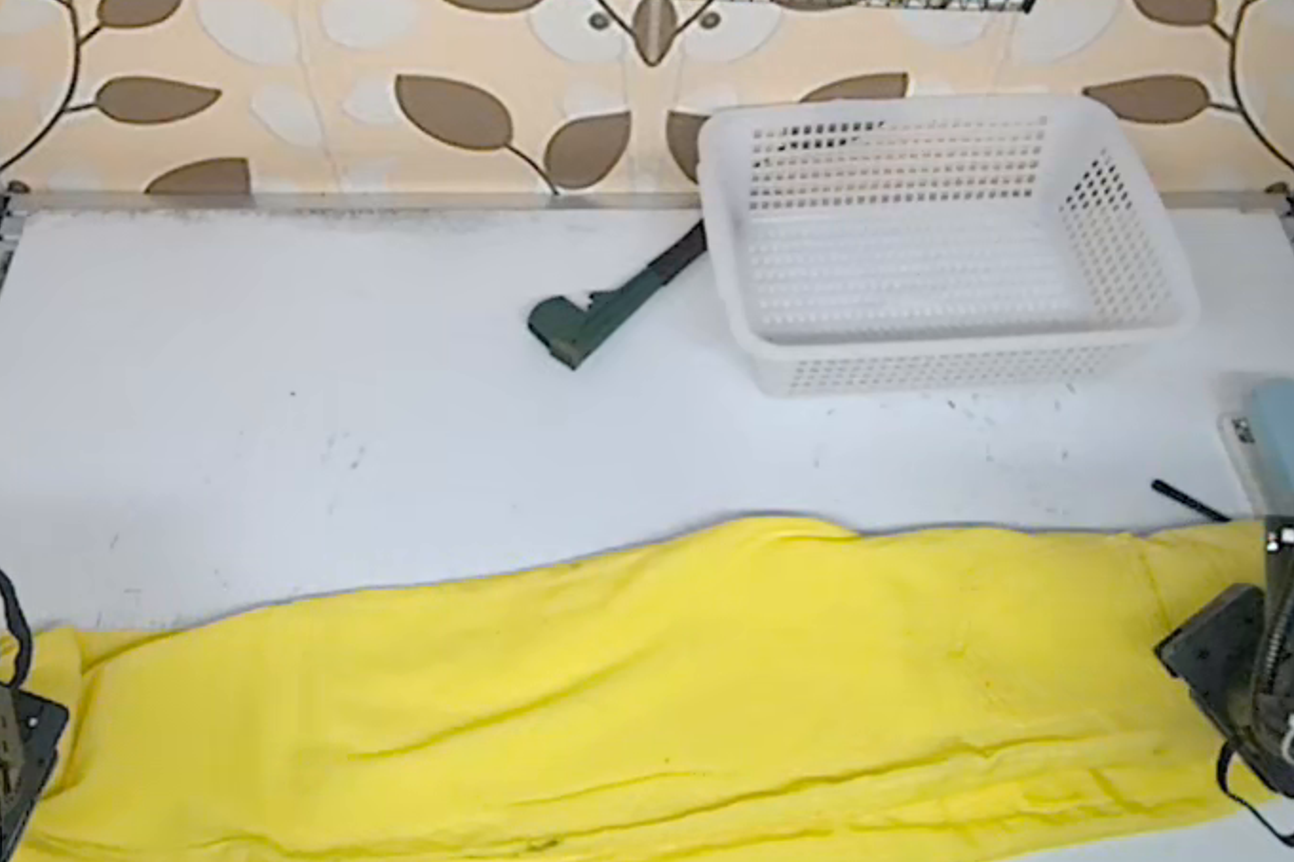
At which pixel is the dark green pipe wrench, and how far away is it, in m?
(569, 329), 1.128 m
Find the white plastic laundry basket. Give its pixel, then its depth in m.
(933, 243), 1.207 m
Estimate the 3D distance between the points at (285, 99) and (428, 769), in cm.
57.3
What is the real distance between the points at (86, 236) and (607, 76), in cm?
47.6
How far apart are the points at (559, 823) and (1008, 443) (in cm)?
45.6
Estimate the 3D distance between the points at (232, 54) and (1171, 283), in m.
0.762
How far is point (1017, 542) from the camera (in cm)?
96.0
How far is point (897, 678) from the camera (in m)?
0.934
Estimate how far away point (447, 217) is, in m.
1.225
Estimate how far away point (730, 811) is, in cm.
87.0
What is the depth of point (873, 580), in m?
0.962
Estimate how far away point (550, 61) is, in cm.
115.5
